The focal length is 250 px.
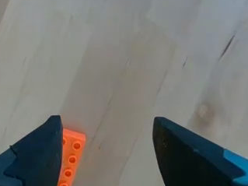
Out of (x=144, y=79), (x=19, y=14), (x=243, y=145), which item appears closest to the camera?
(x=19, y=14)

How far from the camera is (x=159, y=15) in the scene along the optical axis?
28.3cm

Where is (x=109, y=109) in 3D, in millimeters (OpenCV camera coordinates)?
(-18, 18, 286)

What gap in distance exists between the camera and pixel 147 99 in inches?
11.56

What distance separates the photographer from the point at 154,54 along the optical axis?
0.288m

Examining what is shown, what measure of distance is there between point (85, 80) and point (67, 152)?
3.18 inches

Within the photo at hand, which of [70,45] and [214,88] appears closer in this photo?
[70,45]

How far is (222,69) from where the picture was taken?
30.7cm

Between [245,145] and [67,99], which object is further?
[245,145]

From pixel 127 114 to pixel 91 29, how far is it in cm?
10.3

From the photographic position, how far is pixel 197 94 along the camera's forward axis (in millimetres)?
305

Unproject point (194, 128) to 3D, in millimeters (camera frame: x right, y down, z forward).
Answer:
(80, 42, 310)

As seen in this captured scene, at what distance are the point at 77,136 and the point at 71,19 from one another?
5.00 inches

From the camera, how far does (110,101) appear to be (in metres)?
0.285

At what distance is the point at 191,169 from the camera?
7.8 centimetres

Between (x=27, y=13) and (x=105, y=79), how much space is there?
109 millimetres

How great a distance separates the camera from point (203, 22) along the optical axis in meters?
0.294

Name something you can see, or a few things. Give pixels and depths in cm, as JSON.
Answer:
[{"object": "orange block", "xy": [69, 160], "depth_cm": 26.7}]
